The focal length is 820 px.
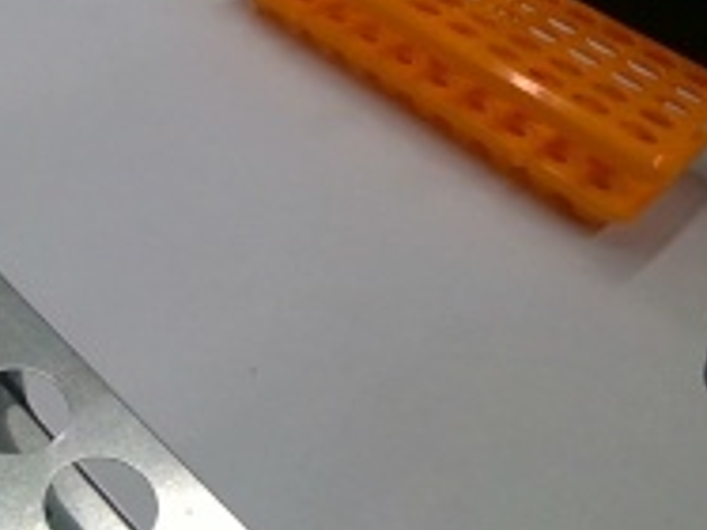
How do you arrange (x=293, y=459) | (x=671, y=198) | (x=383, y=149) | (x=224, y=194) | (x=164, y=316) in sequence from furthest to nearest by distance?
(x=671, y=198)
(x=383, y=149)
(x=224, y=194)
(x=164, y=316)
(x=293, y=459)

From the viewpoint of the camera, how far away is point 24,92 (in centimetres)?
32.7

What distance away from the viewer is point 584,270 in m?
0.362

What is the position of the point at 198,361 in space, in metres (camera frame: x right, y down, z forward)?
(-0.049, 0.030, 0.257)

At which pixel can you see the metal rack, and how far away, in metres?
[43,520], 0.126 metres

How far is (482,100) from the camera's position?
401 mm

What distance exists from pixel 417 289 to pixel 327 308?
0.042m

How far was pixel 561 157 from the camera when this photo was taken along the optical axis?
0.387 m

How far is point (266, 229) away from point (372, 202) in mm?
55

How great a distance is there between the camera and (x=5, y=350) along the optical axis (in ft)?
0.483

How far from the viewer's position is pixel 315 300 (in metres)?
0.295

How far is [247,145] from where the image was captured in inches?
13.83

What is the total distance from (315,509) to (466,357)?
9.0 centimetres

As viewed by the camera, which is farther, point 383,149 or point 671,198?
point 671,198

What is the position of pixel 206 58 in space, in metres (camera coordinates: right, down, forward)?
(-0.073, -0.101, 0.393)

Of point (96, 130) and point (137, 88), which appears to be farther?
point (137, 88)

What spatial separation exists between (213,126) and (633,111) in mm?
183

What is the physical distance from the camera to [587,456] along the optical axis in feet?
0.935
